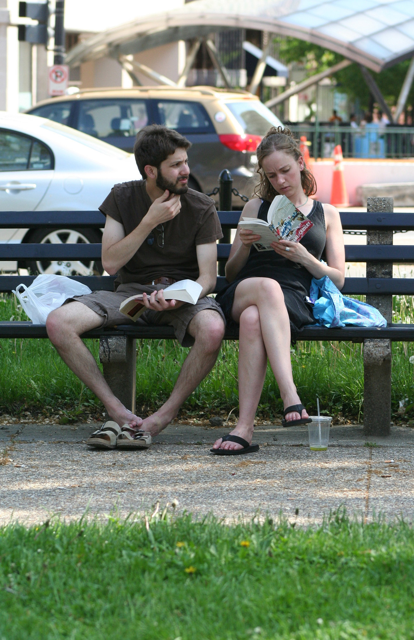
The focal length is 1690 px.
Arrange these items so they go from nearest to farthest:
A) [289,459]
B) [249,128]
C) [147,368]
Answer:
[289,459] < [147,368] < [249,128]

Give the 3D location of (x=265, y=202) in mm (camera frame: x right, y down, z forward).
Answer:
(309, -618, 8898)

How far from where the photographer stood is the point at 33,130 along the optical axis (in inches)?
653

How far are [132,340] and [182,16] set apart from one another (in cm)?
4561

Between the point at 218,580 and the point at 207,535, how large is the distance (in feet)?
1.82

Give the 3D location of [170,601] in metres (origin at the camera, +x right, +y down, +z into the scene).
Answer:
(-0.10, 0.75, 4.52)

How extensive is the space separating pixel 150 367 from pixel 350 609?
5441 millimetres

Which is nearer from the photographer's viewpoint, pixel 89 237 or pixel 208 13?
pixel 89 237

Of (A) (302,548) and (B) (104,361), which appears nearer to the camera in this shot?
(A) (302,548)

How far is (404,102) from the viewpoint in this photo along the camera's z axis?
53.9m

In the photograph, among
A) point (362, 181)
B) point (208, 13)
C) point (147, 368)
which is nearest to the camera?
point (147, 368)

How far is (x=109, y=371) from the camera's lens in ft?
28.0

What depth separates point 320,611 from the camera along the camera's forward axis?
436 cm

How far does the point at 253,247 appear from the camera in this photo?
28.7 ft

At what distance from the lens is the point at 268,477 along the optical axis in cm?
690

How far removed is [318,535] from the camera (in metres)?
5.27

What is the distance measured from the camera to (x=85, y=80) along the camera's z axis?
2410 inches

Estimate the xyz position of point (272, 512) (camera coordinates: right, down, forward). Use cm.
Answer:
(23, 68, 597)

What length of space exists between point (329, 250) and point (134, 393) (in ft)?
4.11

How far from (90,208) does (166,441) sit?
25.3 ft

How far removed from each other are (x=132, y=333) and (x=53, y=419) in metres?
1.24

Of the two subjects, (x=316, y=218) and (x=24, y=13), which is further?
(x=24, y=13)

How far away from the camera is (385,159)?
3987 cm
